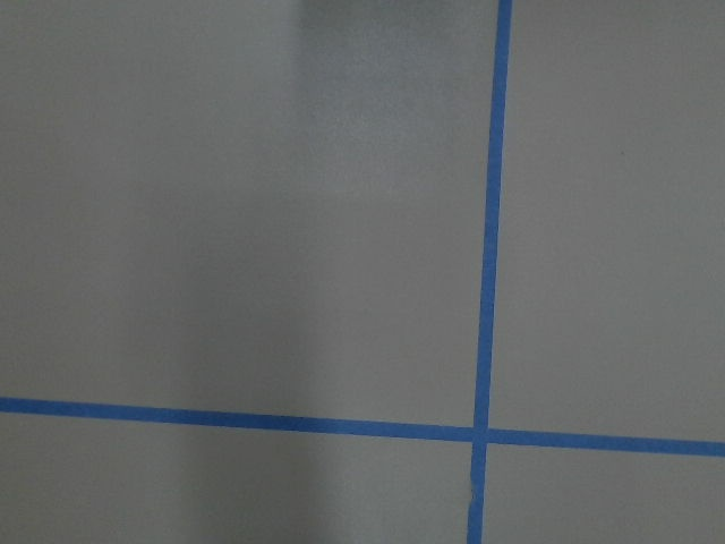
Less than 180mm between the lens and the surface at (598, 414)?

no

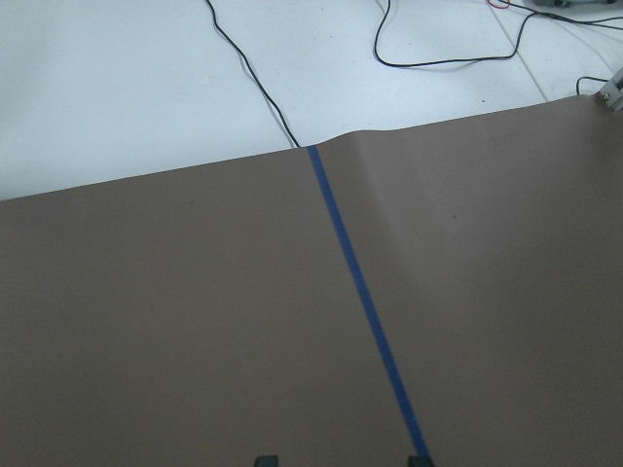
Less than 200mm between the lens and the surface at (391, 398)?

no

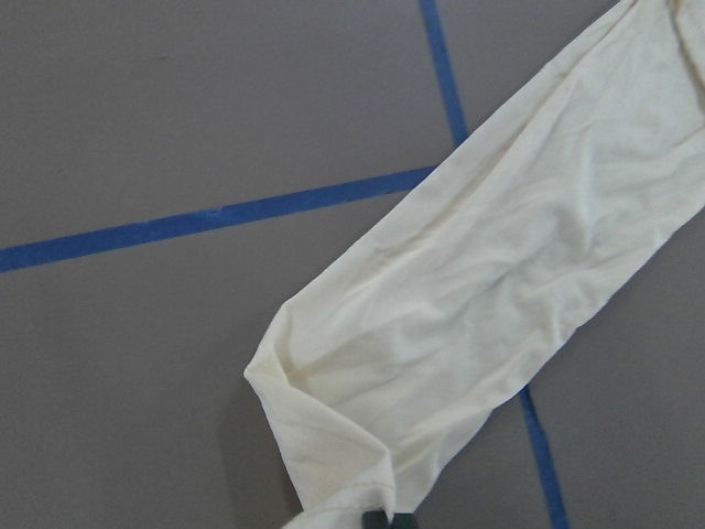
Less than 510mm between the lens and the surface at (166, 159)?

yes

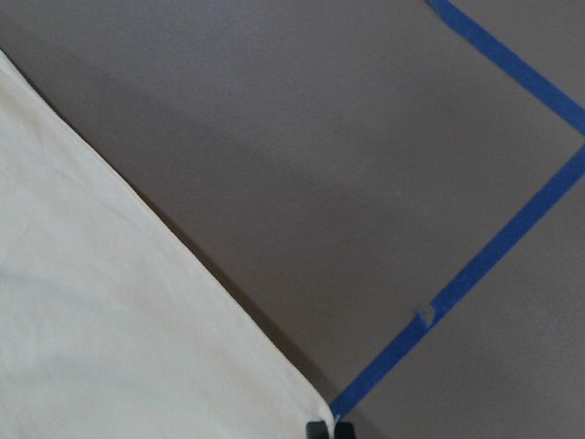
Less than 120mm between the lens and the surface at (278, 230)?

no

